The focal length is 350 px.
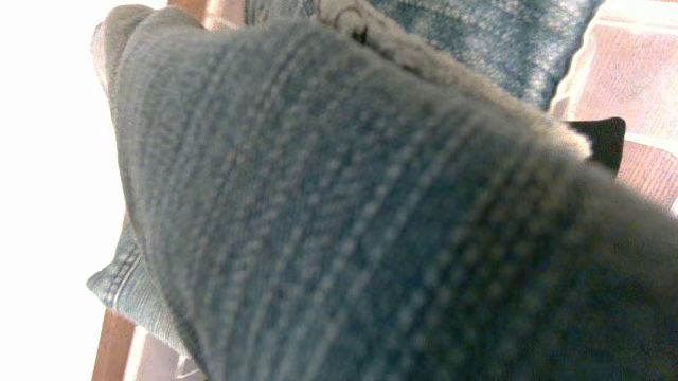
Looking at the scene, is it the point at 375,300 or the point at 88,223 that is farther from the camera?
the point at 88,223

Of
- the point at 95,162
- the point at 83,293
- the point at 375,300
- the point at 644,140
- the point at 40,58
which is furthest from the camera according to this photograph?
the point at 83,293

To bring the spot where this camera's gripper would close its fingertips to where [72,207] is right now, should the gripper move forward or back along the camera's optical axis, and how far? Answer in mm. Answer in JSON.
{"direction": "forward", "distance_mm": 309}

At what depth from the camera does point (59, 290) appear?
1.393ft

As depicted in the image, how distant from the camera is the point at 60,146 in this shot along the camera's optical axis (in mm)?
373

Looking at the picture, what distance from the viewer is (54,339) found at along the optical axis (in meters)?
0.441

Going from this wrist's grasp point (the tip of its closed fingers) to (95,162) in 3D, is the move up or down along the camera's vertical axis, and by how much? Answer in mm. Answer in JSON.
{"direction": "up", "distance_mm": 69}

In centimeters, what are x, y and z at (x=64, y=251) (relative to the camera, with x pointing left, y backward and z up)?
(33.6, -41.4, -7.3)

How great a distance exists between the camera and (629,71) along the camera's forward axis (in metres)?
0.213

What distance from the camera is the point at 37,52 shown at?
1.085 ft

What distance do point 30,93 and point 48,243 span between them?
0.566 ft

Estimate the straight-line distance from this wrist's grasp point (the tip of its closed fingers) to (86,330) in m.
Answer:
0.541

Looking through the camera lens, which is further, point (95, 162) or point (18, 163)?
point (95, 162)

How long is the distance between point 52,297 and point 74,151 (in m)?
0.188

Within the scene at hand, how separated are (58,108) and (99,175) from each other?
8.8cm

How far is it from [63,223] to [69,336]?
6.63 inches

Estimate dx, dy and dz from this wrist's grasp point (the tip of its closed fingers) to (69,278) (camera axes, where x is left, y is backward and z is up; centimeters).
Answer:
(34.1, -33.4, -7.7)

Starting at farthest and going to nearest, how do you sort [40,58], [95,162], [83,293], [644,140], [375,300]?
[83,293] → [95,162] → [40,58] → [644,140] → [375,300]

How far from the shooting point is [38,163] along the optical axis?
1.188ft

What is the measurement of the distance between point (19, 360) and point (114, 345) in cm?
9.9

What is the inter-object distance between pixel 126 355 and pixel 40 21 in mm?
419

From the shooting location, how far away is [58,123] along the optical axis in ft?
1.197

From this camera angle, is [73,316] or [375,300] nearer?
[375,300]

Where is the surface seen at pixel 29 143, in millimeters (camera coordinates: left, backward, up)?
(320, -350, 50)

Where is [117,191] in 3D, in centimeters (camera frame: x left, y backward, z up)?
(28.9, -44.2, 0.1)

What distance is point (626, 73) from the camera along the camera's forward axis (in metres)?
0.214

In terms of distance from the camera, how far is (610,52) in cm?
21.7
